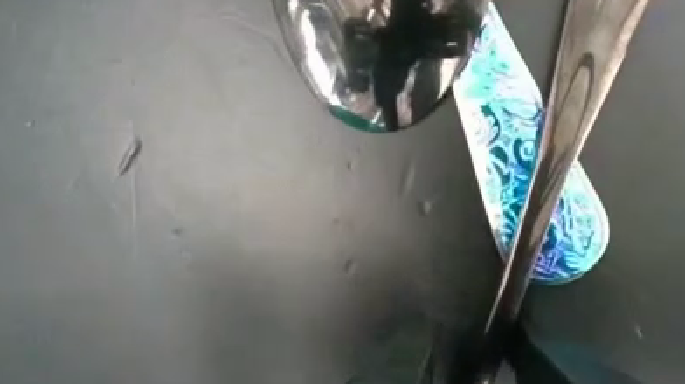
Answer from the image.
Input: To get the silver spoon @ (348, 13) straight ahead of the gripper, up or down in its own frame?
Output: up
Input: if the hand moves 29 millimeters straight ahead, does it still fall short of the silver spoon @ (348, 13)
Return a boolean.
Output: false
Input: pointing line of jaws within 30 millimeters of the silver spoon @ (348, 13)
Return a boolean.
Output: false
